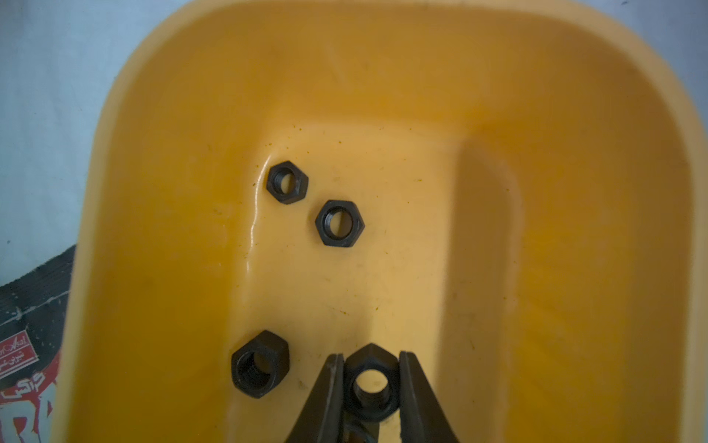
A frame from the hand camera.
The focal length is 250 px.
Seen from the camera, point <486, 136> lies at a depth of 11 cm.
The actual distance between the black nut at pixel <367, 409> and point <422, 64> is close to 12 cm.
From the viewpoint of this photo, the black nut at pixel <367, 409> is 9 cm away.
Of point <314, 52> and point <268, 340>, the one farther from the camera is point <268, 340>.
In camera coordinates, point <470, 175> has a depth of 12 cm.
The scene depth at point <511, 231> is 12 cm.
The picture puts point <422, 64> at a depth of 9 cm.
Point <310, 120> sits 12 cm from the camera.
